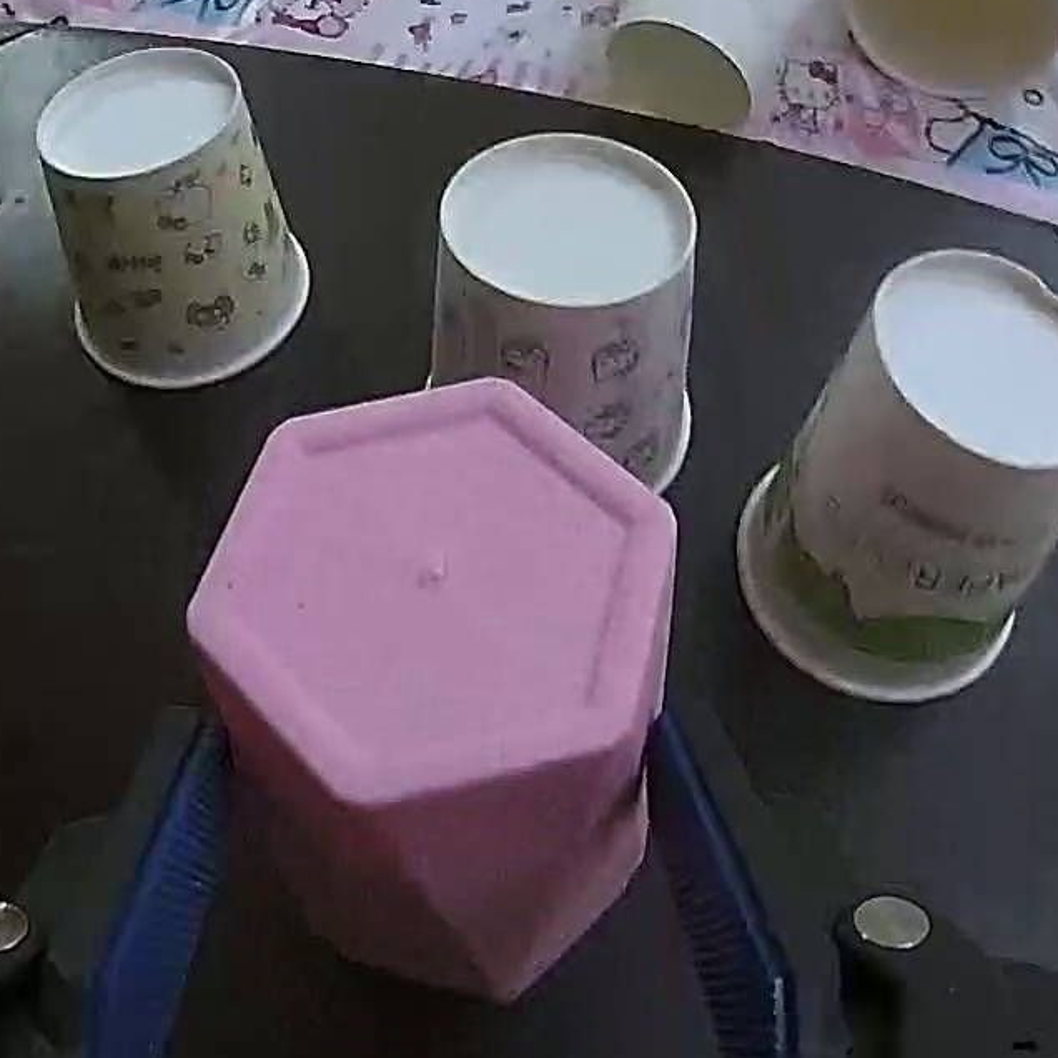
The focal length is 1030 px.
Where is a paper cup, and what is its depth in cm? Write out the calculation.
Pixel: (180, 247)
Edges: (66, 253), (273, 184)
Span in pixels = sqrt((273 - 66)^2 + (253 - 184)^2) = 218 px
True span: about 5.6 cm
Distance = focal length * true span / span in pixels = 1030 * 5.6 / 218 = 26.5 cm
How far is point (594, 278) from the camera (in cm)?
19.6
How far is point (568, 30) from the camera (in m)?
0.359
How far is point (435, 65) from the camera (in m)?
0.361
